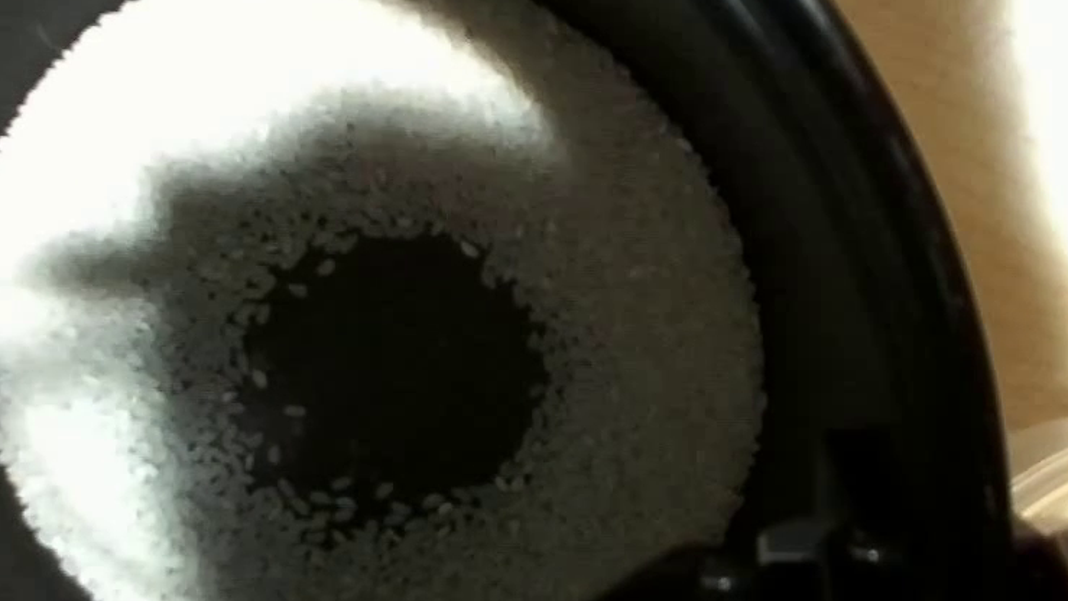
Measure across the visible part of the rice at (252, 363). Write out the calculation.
Physical span ≈ 16.0 cm
Opposite edges: (18, 496), (672, 128)
Span in pixels = √((672 - 18)² + (496 - 128)²) = 750 px
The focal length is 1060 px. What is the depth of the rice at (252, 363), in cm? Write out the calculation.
Depth = focal length · physical span / span in pixels = 1060 · 16.0 / 750 = 22.6 cm
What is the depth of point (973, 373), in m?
0.139
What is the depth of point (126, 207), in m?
0.219
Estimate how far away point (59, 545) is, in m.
0.230
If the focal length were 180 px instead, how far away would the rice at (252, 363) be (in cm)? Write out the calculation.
Depth = focal length · physical span / span in pixels = 180 · 16.0 / 750 = 3.8 cm
